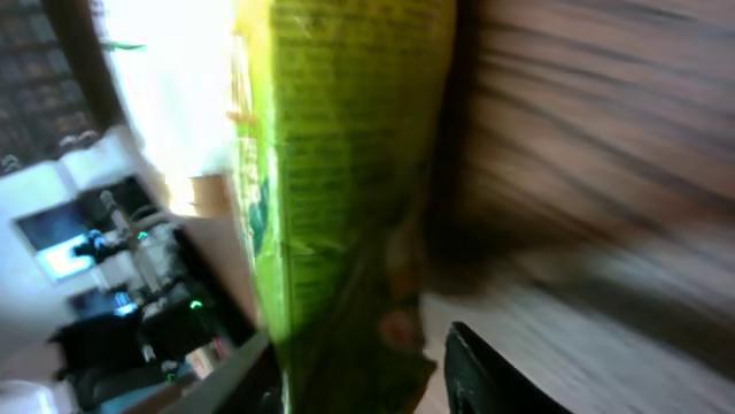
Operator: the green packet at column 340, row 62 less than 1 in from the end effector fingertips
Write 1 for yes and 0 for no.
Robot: 0
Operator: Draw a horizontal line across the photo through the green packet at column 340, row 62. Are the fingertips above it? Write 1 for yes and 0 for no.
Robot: 0
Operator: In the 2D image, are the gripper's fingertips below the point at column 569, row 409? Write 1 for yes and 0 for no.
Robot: 0
